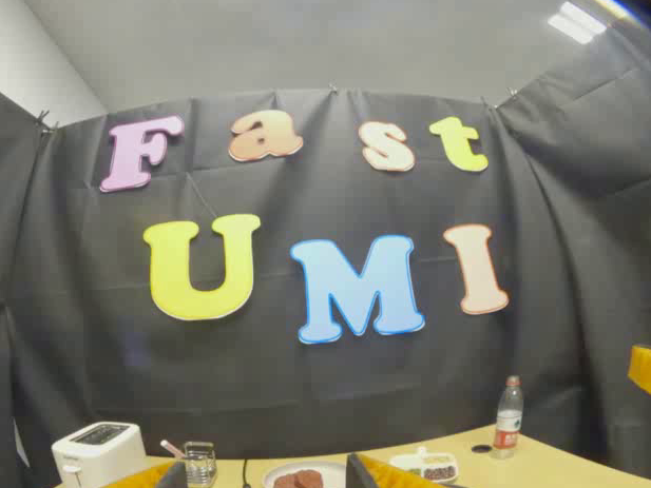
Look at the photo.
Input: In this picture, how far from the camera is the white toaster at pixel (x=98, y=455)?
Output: Roughly 15.6 in.
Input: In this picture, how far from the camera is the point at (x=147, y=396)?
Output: Roughly 30.7 in.
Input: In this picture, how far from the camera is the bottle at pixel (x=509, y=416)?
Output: Roughly 25.4 in.
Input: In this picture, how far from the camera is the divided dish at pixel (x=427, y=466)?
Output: Roughly 24.1 in.
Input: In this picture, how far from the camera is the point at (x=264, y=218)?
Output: Roughly 40.9 in.
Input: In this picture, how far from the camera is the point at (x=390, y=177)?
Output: Roughly 46.0 in.
